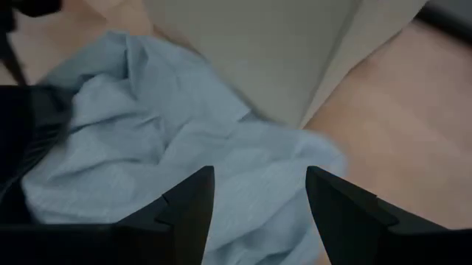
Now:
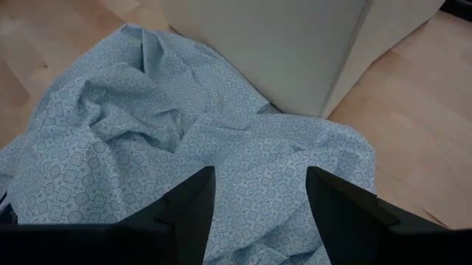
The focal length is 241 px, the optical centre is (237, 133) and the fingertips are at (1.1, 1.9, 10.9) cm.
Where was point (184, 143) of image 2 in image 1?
[169, 151]
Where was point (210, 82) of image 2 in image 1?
[194, 90]
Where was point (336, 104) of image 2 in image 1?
[314, 112]
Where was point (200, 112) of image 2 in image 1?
[185, 118]
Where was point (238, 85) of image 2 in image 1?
[222, 93]
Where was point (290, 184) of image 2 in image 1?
[269, 191]
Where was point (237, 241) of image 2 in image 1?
[217, 242]
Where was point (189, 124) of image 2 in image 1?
[174, 131]
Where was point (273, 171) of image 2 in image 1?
[253, 179]
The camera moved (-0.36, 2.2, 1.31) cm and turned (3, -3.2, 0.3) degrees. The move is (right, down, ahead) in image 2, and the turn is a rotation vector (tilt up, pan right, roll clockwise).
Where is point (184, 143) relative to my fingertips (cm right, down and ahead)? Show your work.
Same point in image 1: (169, 151)
Lens distortion: small
Without the rotation = (169, 151) rotated by (-3, 3.2, -0.3) degrees = (183, 164)
Shift in y = 164 - 143 = 21 px
Pixels from centre = 164 - 133 = 31 px
Depth = (focal length * move down - pixels from centre * move ahead) / shift = (241 * 2.2 - 31 * 1.31) / 21 = (530.2 - 40.61) / 21 = 489.59 / 21 = 23.3 cm
Right of the camera = (x - centre x) * depth / focal length = (184 - 237) * 23.3 / 241 = -5.1 cm
Down from the camera = (y - centre y) * depth / focal length = (143 - 133) * 23.3 / 241 = 1.0 cm
From the fingertips = (right, down, depth) - fingertips = (-5.1, 1.0, 23.3) - (1.1, 1.9, 10.9) = (-6.2, -0.9, 12.4) cm
Between the fingers? no
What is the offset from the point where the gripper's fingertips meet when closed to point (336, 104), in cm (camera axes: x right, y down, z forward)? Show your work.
Same point in image 1: (314, 112)
Lens distortion: small
Without the rotation = (314, 112) rotated by (-3, 3.2, -0.3) degrees = (329, 124)
Shift in y = 124 - 104 = 20 px
Pixels from centre = 124 - 133 = -9 px
Depth = (focal length * move down - pixels from centre * move ahead) / shift = (241 * 2.2 - (-9) * 1.31) / 20 = (530.2 - (-11.79)) / 20 = 541.99 / 20 = 27.1 cm
Right of the camera = (x - centre x) * depth / focal length = (336 - 237) * 27.1 / 241 = 11.1 cm
Down from the camera = (y - centre y) * depth / focal length = (104 - 133) * 27.1 / 241 = -3.3 cm
From the fingertips = (right, down, depth) - fingertips = (11.1, -3.3, 27.1) - (1.1, 1.9, 10.9) = (10.0, -5.2, 16.2) cm
Between the fingers? no
